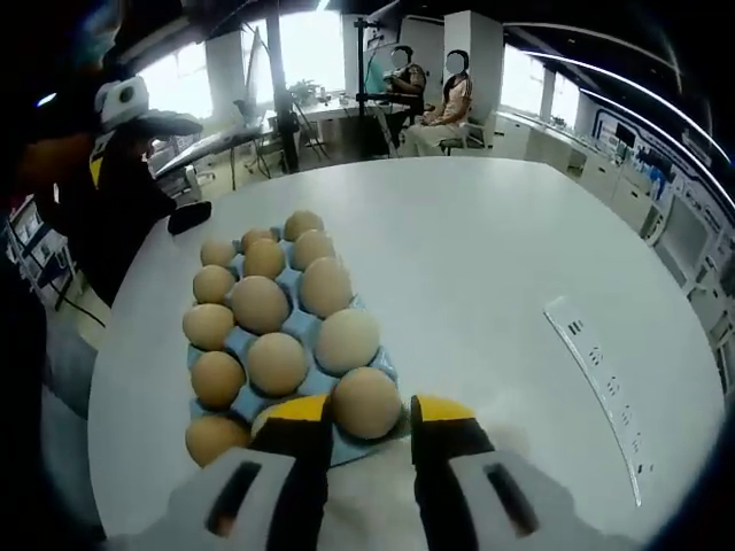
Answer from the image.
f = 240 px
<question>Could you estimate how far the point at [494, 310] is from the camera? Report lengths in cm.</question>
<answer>20.7 centimeters</answer>
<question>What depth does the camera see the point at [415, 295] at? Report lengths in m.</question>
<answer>0.222 meters</answer>
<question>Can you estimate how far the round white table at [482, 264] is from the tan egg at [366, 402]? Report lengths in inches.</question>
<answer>8.2 inches</answer>
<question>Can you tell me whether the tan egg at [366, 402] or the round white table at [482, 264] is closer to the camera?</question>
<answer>the tan egg</answer>
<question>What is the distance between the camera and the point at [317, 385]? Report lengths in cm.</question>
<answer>13.0 centimeters</answer>
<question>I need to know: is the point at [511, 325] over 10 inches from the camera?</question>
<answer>no</answer>
